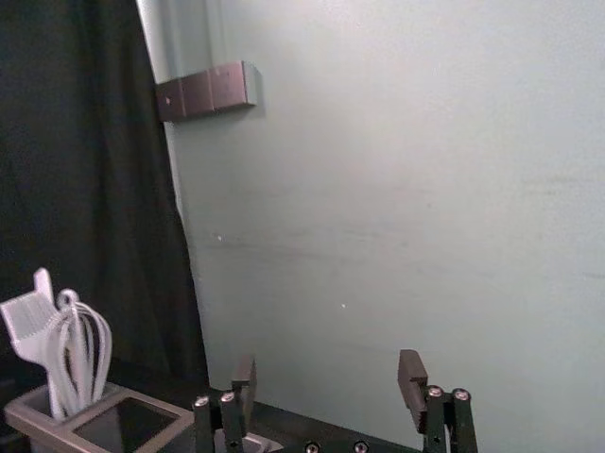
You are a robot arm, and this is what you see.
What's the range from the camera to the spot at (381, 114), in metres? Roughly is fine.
approximately 0.67 metres
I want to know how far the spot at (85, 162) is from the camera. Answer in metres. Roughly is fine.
approximately 0.78 metres
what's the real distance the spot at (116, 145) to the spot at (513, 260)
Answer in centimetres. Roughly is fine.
approximately 82 centimetres
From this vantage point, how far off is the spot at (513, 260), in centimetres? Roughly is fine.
approximately 61 centimetres
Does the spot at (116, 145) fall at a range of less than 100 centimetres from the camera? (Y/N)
Y
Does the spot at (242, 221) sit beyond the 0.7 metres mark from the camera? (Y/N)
Y
